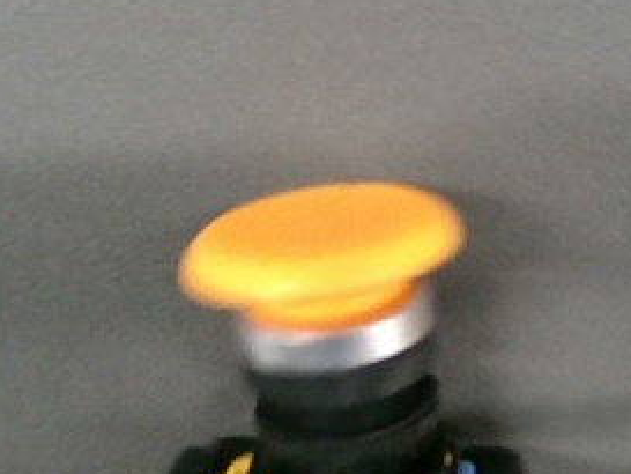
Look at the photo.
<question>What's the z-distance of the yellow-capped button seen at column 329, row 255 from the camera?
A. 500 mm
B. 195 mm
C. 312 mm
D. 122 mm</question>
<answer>D.</answer>
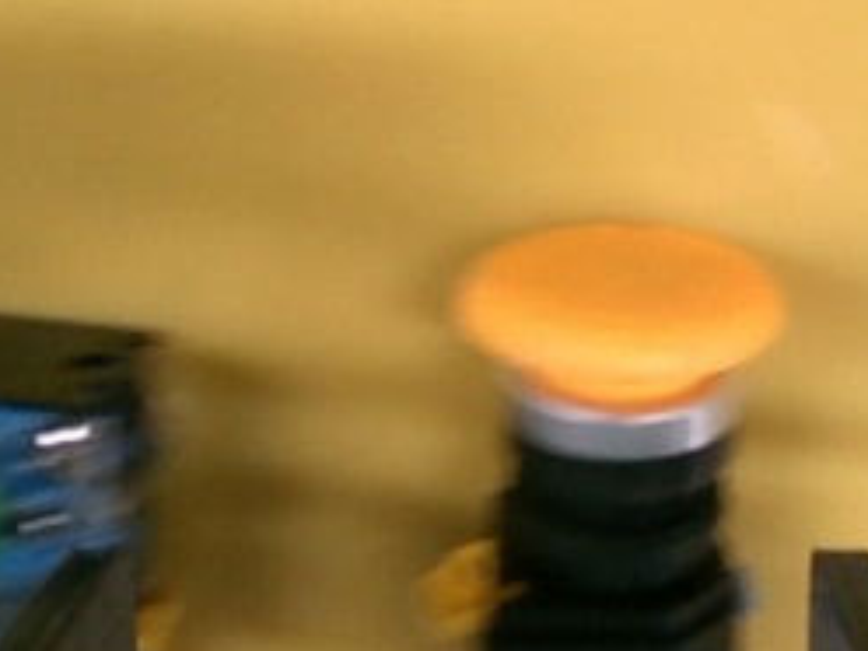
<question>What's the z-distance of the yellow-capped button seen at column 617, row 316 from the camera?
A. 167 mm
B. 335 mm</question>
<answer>A.</answer>
